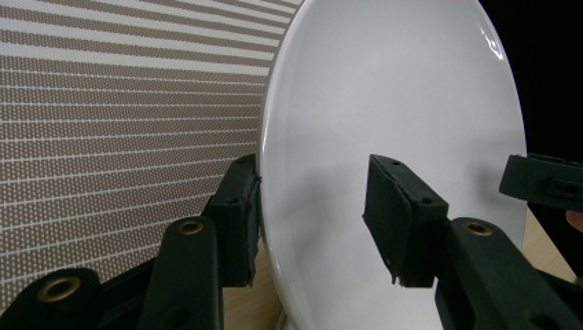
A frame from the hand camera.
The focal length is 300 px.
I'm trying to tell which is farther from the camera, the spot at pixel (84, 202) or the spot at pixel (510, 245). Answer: The spot at pixel (84, 202).
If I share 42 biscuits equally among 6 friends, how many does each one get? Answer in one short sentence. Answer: Each friend gets 7 biscuits.
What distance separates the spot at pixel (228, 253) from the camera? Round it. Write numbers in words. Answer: Three inches.
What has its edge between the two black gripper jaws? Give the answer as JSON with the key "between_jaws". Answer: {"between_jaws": "white plate"}
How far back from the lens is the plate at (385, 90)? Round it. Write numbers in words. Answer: Six inches.
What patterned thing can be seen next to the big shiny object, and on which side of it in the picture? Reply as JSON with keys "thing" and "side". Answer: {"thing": "striped woven mat", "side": "left"}
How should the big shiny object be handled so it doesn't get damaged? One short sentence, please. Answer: Grip it gently but securely by the rim and set it down softly, since it could chip or slip.
